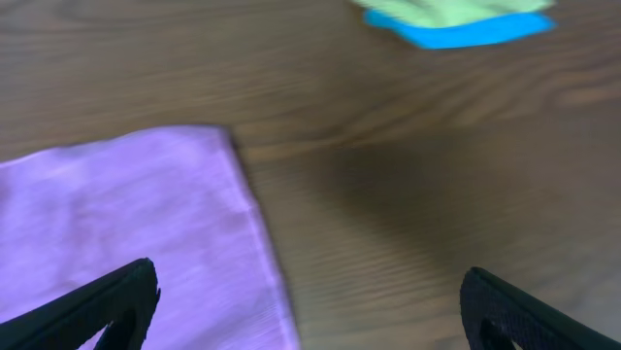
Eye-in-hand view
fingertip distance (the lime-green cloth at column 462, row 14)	35.2 centimetres
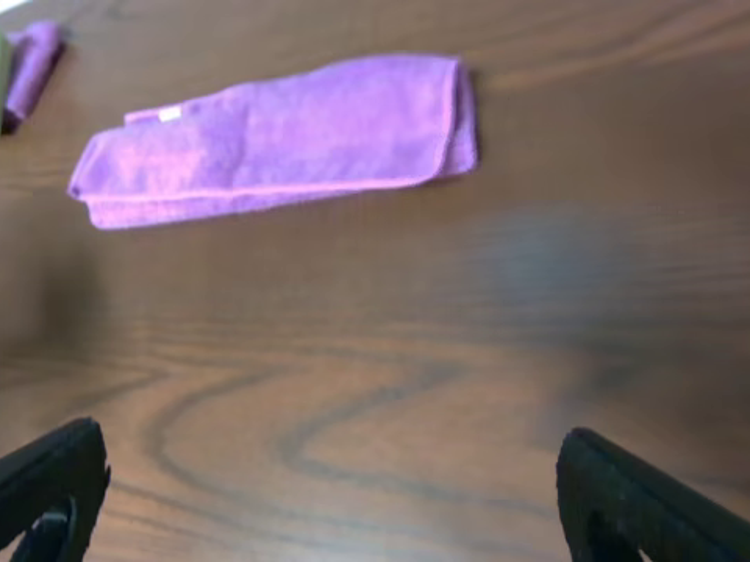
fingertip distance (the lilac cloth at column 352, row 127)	27.7 centimetres
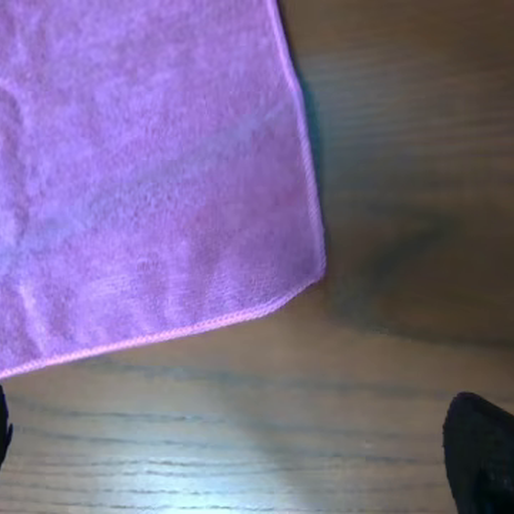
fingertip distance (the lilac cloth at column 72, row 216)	17.2 centimetres
